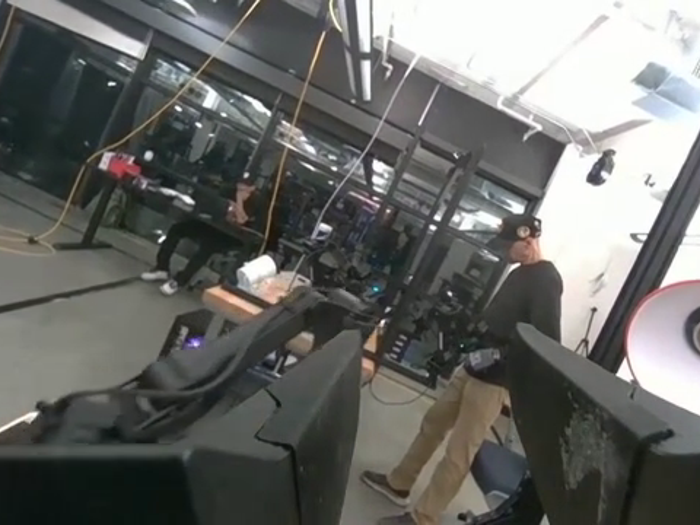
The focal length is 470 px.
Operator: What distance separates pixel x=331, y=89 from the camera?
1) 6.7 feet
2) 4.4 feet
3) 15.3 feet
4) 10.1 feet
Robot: 3
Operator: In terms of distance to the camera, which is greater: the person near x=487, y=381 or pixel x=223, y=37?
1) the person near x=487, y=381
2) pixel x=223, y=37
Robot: 2
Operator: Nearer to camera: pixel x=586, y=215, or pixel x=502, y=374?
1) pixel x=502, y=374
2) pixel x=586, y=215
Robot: 1
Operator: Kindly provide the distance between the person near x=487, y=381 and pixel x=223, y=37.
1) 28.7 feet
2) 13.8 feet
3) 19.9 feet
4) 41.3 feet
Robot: 2
